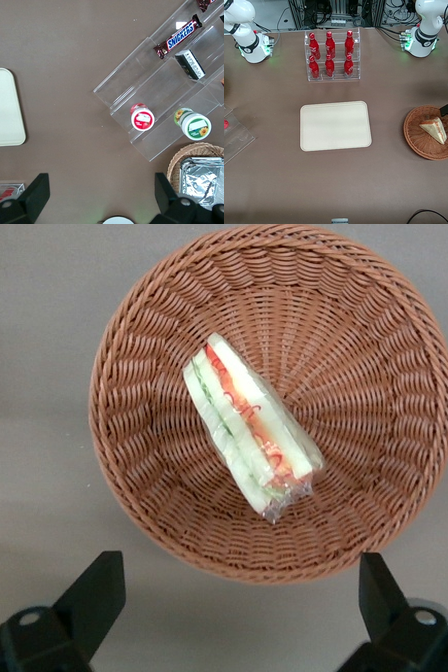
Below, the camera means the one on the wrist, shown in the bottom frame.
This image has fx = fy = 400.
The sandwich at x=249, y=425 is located 4.9 inches from the end effector's fingertips.
